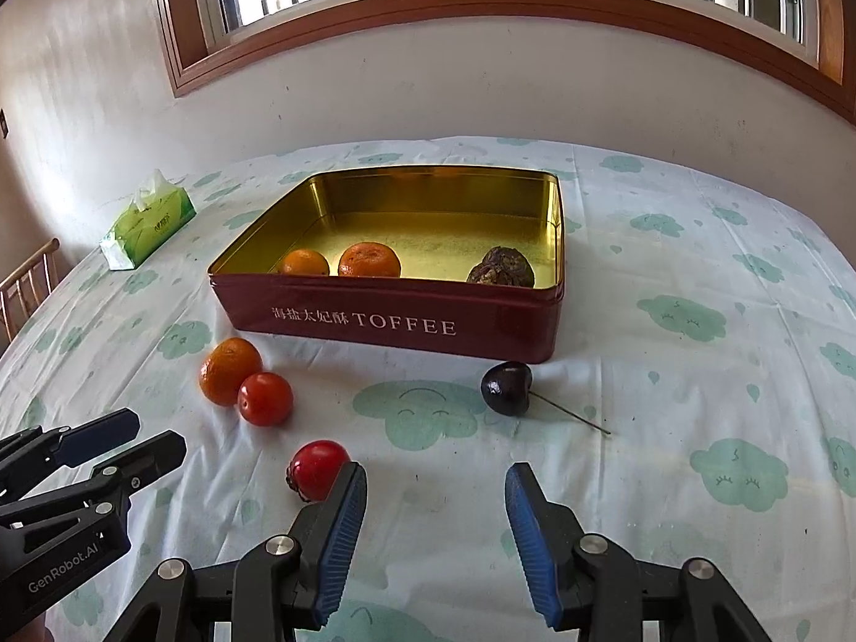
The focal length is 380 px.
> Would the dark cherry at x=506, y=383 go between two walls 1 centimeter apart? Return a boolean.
False
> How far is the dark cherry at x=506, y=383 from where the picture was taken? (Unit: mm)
Roughly 183 millimeters.
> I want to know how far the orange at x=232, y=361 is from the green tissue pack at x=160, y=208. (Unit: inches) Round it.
Roughly 16 inches.
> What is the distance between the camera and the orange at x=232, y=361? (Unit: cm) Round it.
Roughly 19 centimeters.
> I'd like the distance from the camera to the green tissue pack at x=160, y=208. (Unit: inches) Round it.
Roughly 15 inches.
